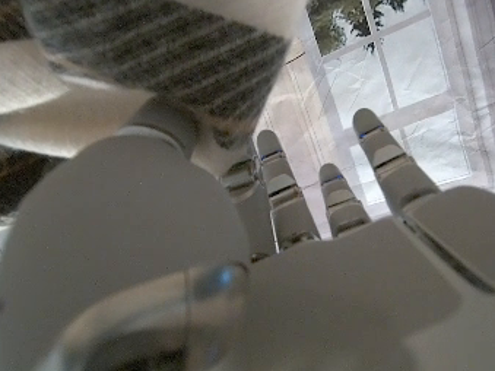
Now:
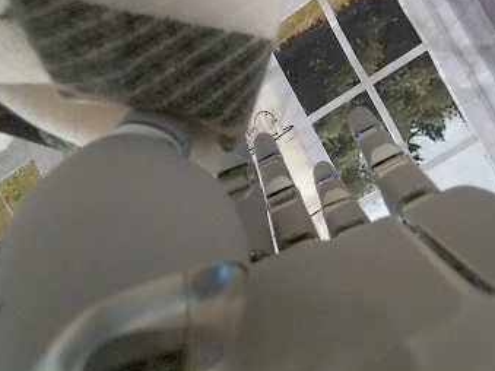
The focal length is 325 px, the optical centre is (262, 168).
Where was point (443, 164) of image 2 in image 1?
[398, 32]
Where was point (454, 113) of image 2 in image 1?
out of view
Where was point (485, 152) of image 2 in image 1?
[433, 27]
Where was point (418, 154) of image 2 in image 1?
[380, 20]
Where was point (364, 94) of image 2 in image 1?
out of view
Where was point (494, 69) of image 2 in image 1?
out of view
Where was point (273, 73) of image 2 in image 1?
out of view
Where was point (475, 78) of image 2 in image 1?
out of view
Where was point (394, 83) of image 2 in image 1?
out of view
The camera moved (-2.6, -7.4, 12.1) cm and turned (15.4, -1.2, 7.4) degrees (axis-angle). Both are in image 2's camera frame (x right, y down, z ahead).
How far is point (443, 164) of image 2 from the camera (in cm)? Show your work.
In image 1: (398, 32)
Lens distortion: small, but non-square pixels can throw off triangulation
Depth by eye: about 40.7 cm
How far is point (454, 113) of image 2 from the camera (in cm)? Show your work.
In image 1: out of view, so can't triangulate
Depth by eye: about 40.3 cm
